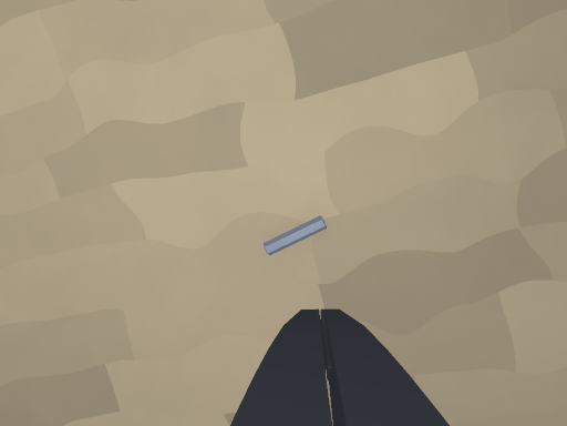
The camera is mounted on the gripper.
Seen from the camera, the spot at <119, 88> lies at a depth of 180 mm.
In this photo, of the spot at <425, 6> and the spot at <12, 104>, the one closer to the camera is the spot at <425, 6>.
From the viewpoint of this photo, the spot at <212, 43> is 173 mm away.
The spot at <488, 163> sits 165 mm from the camera.
From the look of it, the spot at <83, 277> is 194 mm from the camera.
From where the picture was taken, the spot at <269, 139> is about 175 mm away.
